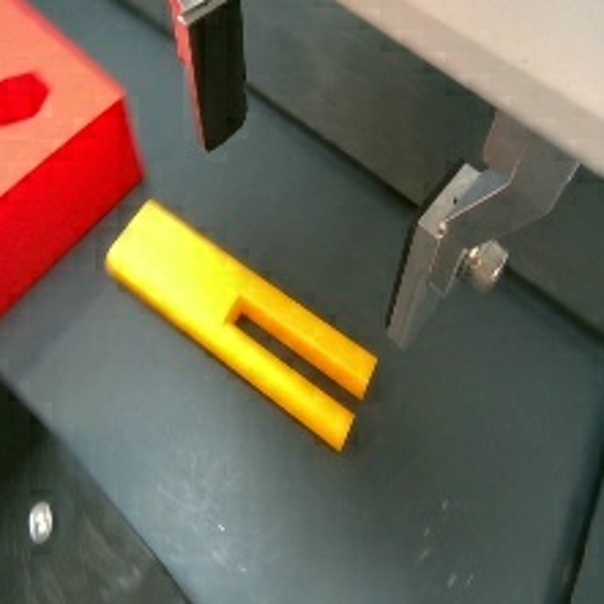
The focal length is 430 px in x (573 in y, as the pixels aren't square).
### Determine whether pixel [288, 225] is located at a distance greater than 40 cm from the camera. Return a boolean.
False

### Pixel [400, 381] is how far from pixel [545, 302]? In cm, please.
Roughly 9.9 cm

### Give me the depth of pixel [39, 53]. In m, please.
Roughly 0.246 m

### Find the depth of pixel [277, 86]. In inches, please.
Roughly 11.7 in

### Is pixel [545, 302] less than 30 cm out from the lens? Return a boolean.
True

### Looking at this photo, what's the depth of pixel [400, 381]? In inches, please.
Roughly 9.0 in

